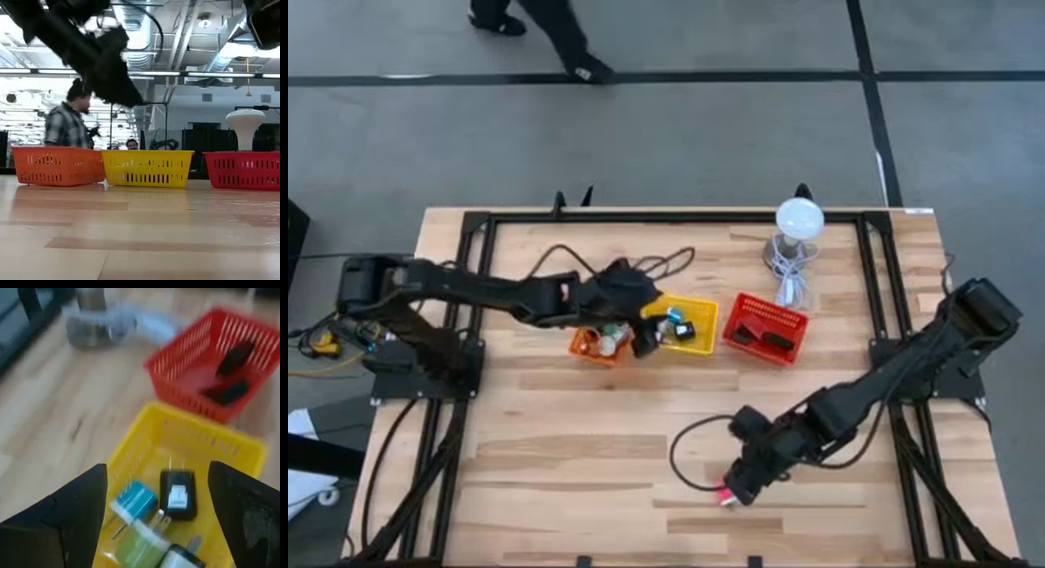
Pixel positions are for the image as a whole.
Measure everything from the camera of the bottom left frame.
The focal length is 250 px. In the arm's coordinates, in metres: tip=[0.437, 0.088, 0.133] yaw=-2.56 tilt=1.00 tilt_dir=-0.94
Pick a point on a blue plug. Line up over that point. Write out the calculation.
Blue plug: at (135, 501)
Spot straight below the gripper: (162, 540)
Offset right in the image: about -0.022 m
Offset up in the image: about 0.032 m
Image right, in the arm's axes = (cos(yaw), sin(yaw)) = (cos(-2.56), sin(-2.56)) = (-0.836, -0.549)
Image up, in the arm's axes = (-sin(yaw), cos(yaw)) = (0.549, -0.836)
Move = offset right * image right + offset up * image up = -0.022 * (-0.836, -0.549) + 0.032 * (0.549, -0.836) = (0.036, -0.015) m
New position = tip + move = (0.437, 0.088) + (0.036, -0.015) = (0.473, 0.073) m
Distance to move = sqrt(0.036^2 + (-0.015)^2) = 0.039 m
Already lined up (within 0.02 m)? 0.039 >= 0.02, so no
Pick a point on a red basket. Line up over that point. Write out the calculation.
Red basket: at (264, 335)
Spot straight below the gripper: (162, 540)
Offset right in the image: about 0.137 m
Offset up in the image: about 0.228 m
Image right, in the arm's axes = (cos(yaw), sin(yaw)) = (cos(-2.56), sin(-2.56)) = (-0.836, -0.549)
Image up, in the arm's axes = (-sin(yaw), cos(yaw)) = (0.549, -0.836)
Move = offset right * image right + offset up * image up = 0.137 * (-0.836, -0.549) + 0.228 * (0.549, -0.836) = (0.011, -0.266) m
New position = tip + move = (0.437, 0.088) + (0.011, -0.266) = (0.448, -0.178) m
Distance to move = sqrt(0.011^2 + (-0.266)^2) = 0.266 m
Already lined up (within 0.02 m)? 0.266 >= 0.02, so no
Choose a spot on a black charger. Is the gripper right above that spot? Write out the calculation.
Black charger: at (177, 494)
Spot straight below the gripper: (162, 540)
Offset right in the image: about 0.015 m
Offset up in the image: about 0.036 m
Image right, in the arm's axes = (cos(yaw), sin(yaw)) = (cos(-2.56), sin(-2.56)) = (-0.836, -0.549)
Image up, in the arm's axes = (-sin(yaw), cos(yaw)) = (0.549, -0.836)
Move = offset right * image right + offset up * image up = 0.015 * (-0.836, -0.549) + 0.036 * (0.549, -0.836) = (0.007, -0.038) m
New position = tip + move = (0.437, 0.088) + (0.007, -0.038) = (0.444, 0.050) m
Distance to move = sqrt(0.007^2 + (-0.038)^2) = 0.039 m
Lined up (within 0.02 m)? 0.039 >= 0.02, so no
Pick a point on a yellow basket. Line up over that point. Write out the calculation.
Yellow basket: at (229, 456)
Spot straight below the gripper: (162, 540)
Offset right in the image: about 0.065 m
Offset up in the image: about 0.072 m
Image right, in the arm's axes = (cos(yaw), sin(yaw)) = (cos(-2.56), sin(-2.56)) = (-0.836, -0.549)
Image up, in the arm's axes = (-sin(yaw), cos(yaw)) = (0.549, -0.836)
Move = offset right * image right + offset up * image up = 0.065 * (-0.836, -0.549) + 0.072 * (0.549, -0.836) = (-0.015, -0.096) m
New position = tip + move = (0.437, 0.088) + (-0.015, -0.096) = (0.422, -0.008) m
Distance to move = sqrt((-0.015)^2 + (-0.096)^2) = 0.097 m
Already lined up (within 0.02 m)? 0.097 >= 0.02, so no
